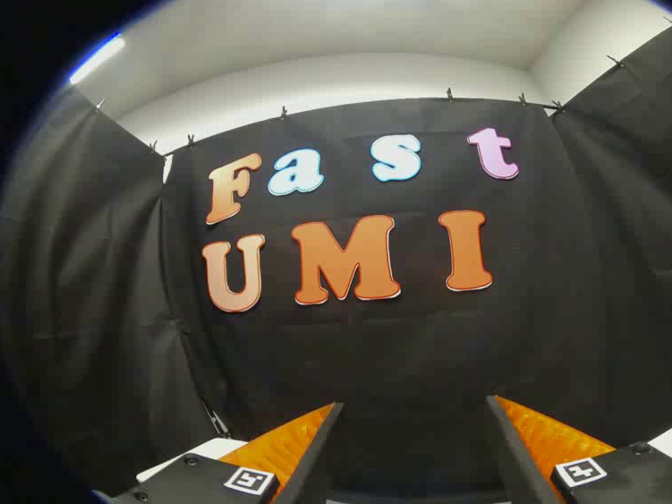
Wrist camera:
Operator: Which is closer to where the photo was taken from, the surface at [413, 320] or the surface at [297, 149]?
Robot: the surface at [413, 320]
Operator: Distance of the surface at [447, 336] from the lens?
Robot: roughly 91.3 centimeters
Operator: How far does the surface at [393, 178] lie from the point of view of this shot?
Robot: roughly 117.4 centimeters
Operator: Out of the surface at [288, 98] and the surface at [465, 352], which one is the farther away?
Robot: the surface at [288, 98]
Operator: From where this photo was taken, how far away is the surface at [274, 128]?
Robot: roughly 149.7 centimeters
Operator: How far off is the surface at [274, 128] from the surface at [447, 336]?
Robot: roughly 147.6 centimeters
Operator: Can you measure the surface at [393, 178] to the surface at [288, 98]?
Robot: roughly 113.2 centimeters
